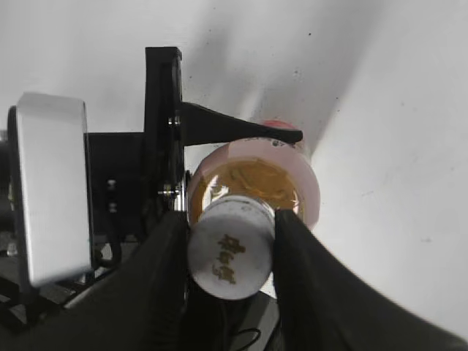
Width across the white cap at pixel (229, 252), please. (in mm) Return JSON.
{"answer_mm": 24}
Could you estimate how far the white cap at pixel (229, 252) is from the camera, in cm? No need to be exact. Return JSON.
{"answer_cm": 10}
